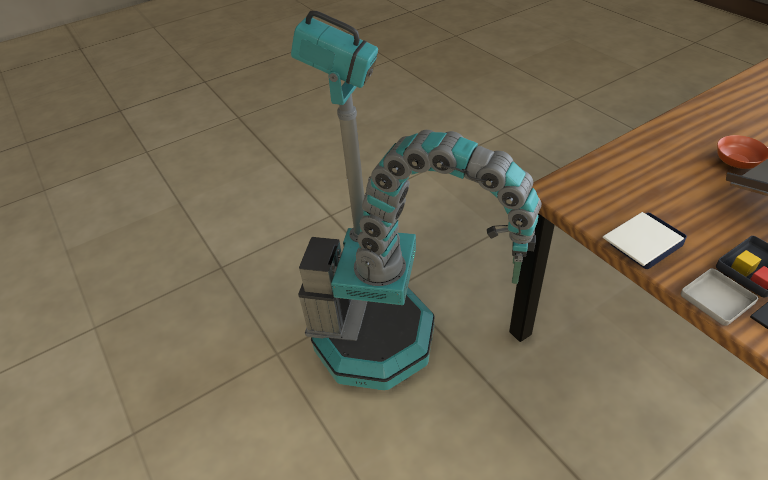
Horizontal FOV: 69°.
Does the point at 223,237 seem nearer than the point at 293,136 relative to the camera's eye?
Yes

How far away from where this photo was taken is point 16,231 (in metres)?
2.96

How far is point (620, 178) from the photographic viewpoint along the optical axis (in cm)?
179.6

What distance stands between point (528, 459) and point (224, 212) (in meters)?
1.92

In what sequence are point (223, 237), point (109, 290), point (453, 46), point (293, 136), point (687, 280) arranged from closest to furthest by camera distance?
point (687, 280)
point (109, 290)
point (223, 237)
point (293, 136)
point (453, 46)

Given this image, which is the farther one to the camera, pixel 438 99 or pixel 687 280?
pixel 438 99

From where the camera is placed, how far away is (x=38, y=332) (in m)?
2.46

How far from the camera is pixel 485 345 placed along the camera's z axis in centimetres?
227.7

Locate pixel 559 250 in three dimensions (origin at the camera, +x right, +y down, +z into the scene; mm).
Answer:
(820, 49, 2628)

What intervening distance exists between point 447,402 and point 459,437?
0.14 metres

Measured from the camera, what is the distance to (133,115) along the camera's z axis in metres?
3.73

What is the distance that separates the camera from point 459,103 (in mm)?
3600

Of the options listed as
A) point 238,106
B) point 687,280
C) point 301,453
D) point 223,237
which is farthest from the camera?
point 238,106

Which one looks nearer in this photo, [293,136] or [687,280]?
[687,280]

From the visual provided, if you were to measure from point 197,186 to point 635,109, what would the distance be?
2.64 metres

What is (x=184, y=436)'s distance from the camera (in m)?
2.07

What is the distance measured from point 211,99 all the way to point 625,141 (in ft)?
9.26

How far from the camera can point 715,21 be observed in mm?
4207

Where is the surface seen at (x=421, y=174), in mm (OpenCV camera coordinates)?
(207, -361, 3100)

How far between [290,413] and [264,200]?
50.63 inches

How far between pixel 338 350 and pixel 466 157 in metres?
1.00

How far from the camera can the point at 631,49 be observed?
397.5cm

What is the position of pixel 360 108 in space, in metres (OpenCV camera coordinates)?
(-0.152, -0.848, 3.628)
